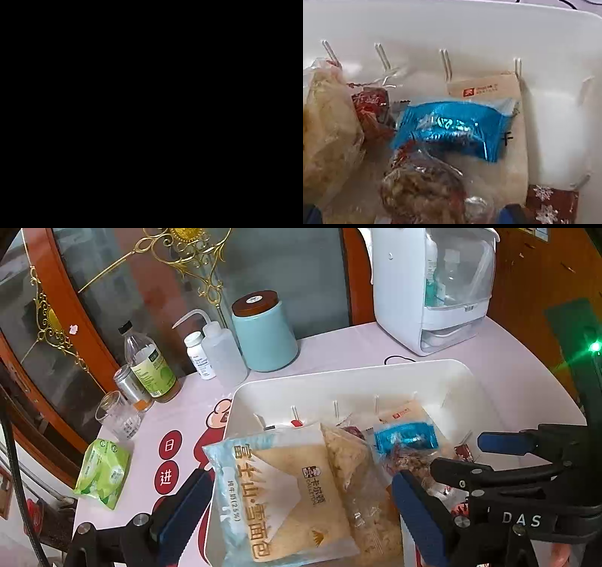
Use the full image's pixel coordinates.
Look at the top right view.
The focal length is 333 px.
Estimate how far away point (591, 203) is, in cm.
15.8
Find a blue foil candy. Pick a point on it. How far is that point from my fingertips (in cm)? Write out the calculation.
Where the fingertips would meet: at (412, 213), depth: about 12.9 cm
Blue foil candy: at (453, 129), depth: about 21.1 cm
Ahead = object depth - fingertip depth = 21.1 - 12.9 = 8.2 cm
Right of the fingertips: about 2.7 cm
Down from the fingertips: about -3.2 cm
Total distance = sqrt(ahead^2 + right^2 + down^2) = sqrt(8.2^2 + 2.7^2 + (-3.2)^2) = 9.2 cm
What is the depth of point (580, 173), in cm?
20.5
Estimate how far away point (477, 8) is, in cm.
20.5
